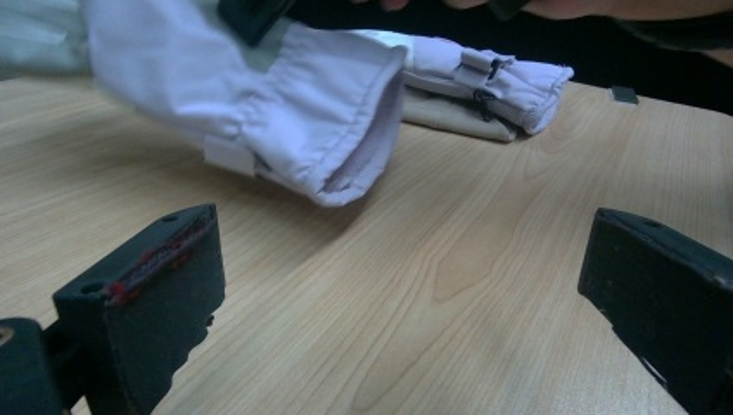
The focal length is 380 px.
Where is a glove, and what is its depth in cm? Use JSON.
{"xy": [286, 108], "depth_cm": 18.5}
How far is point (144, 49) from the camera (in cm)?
18.7
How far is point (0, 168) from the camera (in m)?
0.24
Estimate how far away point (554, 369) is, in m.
0.14
